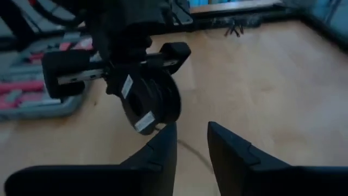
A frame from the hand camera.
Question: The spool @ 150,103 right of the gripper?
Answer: No

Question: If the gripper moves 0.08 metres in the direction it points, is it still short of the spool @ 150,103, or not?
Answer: No

